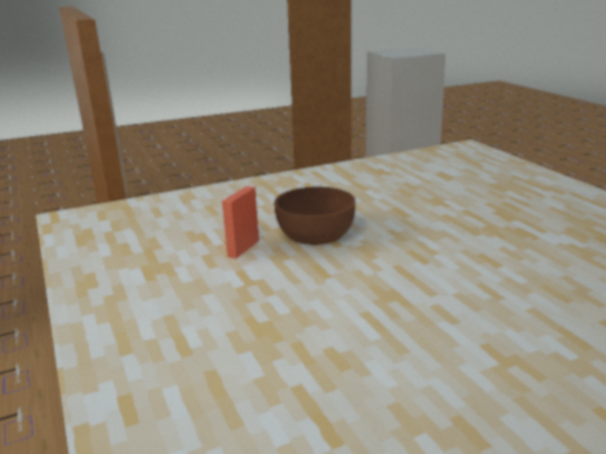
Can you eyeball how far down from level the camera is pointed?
approx. 25°
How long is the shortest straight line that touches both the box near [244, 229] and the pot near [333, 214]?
approx. 24 millimetres
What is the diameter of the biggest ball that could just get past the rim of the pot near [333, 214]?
approx. 106 millimetres
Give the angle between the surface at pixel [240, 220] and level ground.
approx. 90°
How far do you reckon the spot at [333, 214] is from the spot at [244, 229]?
approx. 120 millimetres
